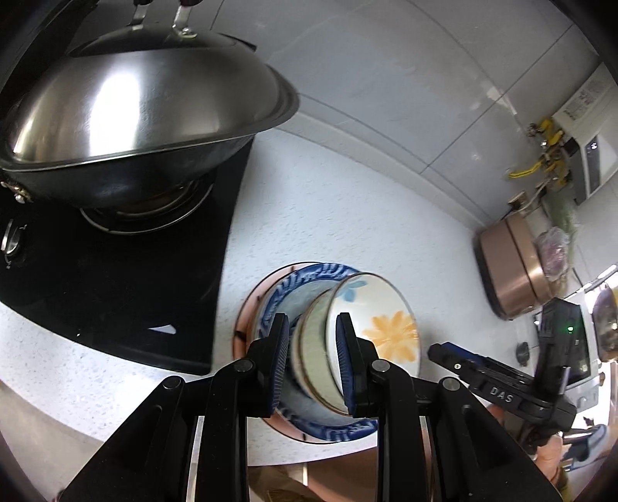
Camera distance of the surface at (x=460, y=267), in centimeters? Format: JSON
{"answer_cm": 54.2}
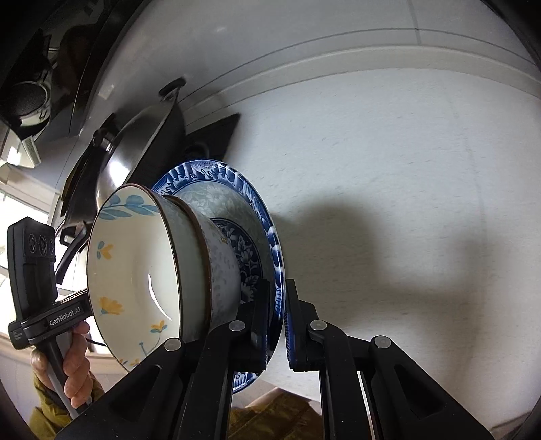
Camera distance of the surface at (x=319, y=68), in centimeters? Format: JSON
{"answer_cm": 32.2}
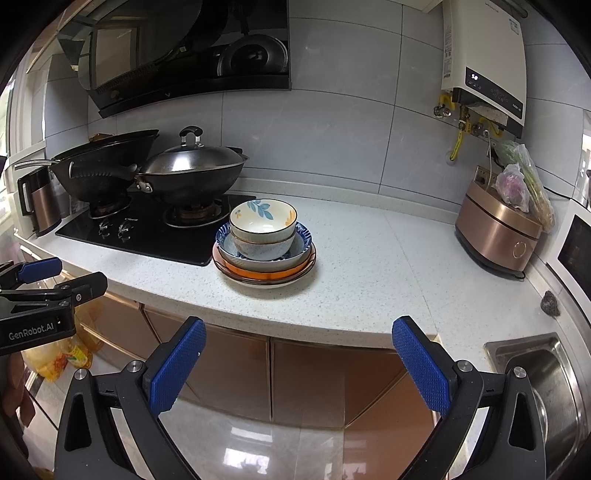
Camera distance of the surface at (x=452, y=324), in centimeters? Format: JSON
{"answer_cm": 34.0}
